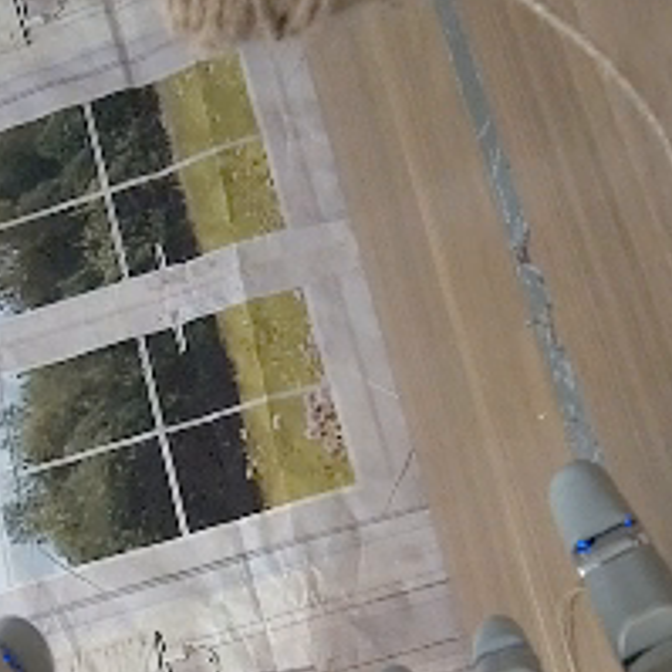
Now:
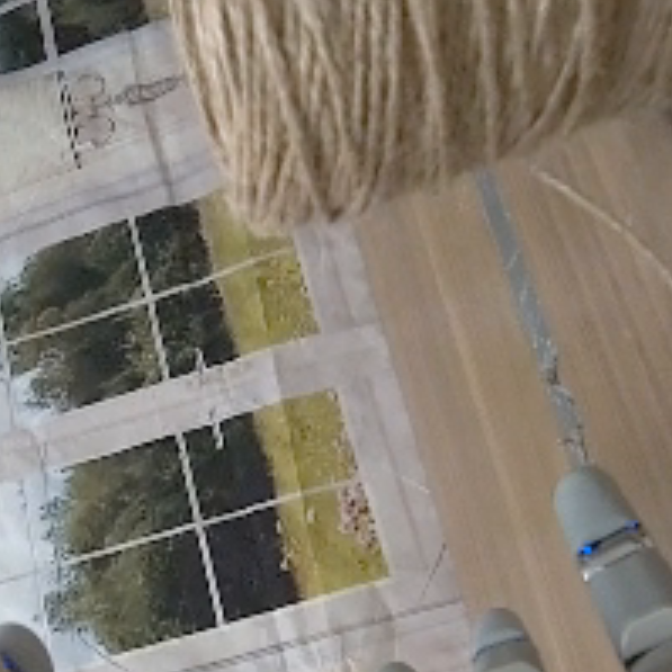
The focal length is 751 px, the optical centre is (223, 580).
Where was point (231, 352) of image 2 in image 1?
[193, 250]
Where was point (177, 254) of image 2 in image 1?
[135, 143]
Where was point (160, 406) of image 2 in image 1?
[120, 307]
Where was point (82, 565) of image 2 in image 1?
[42, 474]
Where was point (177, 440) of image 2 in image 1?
[138, 343]
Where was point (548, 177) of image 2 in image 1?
[524, 24]
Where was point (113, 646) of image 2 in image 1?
[74, 558]
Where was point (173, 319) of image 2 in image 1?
[133, 213]
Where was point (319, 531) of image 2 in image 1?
[284, 438]
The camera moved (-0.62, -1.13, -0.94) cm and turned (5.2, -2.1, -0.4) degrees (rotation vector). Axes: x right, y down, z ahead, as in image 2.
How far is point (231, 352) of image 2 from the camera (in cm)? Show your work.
In image 1: (193, 250)
Lens distortion: small, but non-square pixels can throw off triangulation
Estimated depth: about 60.0 cm
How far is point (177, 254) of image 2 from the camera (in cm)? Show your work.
In image 1: (135, 143)
Lens distortion: small, but non-square pixels can throw off triangulation
Estimated depth: about 63.0 cm
